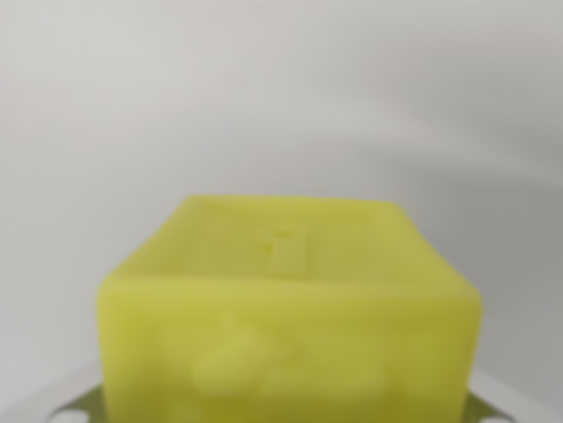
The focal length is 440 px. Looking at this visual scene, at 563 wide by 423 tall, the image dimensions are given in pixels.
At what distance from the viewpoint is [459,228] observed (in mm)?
258

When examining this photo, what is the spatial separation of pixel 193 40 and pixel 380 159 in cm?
11.8

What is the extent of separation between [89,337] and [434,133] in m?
0.241

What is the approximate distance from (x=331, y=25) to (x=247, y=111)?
61mm

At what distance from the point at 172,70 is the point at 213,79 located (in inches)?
0.85

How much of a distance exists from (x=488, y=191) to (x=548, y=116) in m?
0.049

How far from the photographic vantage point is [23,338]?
0.927ft

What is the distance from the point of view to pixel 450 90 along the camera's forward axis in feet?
0.776

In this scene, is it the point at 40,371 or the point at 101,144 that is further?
the point at 40,371

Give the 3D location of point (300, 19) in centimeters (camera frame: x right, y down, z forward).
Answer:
(0.6, -9.8, 22.8)

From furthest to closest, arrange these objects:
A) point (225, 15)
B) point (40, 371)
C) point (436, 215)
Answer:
point (40, 371) → point (436, 215) → point (225, 15)

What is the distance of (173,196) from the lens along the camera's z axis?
0.255m

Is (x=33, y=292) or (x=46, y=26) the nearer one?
(x=46, y=26)

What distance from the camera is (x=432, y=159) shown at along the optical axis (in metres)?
0.247

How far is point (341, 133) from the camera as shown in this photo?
244 mm

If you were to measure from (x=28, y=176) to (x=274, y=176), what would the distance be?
0.139 meters

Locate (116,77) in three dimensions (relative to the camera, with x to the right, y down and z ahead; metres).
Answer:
(-0.091, -0.071, 0.238)

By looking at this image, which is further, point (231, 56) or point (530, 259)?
point (530, 259)

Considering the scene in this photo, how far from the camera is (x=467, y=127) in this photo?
0.242m

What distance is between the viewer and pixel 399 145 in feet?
0.805

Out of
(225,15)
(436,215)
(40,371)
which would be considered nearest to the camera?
(225,15)

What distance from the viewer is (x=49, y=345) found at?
0.284 m

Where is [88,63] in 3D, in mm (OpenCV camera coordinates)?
(-105, -79, 236)
